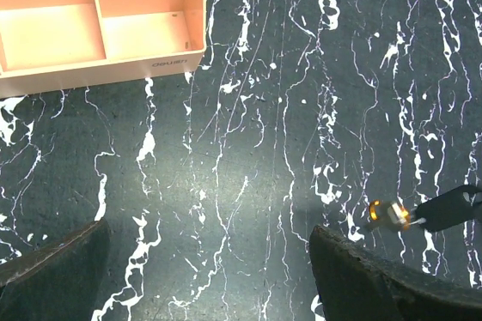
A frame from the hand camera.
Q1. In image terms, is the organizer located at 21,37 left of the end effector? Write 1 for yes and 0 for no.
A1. 1

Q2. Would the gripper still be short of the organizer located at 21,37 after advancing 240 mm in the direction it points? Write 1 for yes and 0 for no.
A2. 0

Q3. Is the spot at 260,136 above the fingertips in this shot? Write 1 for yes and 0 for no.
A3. 1

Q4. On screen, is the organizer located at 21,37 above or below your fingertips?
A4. above

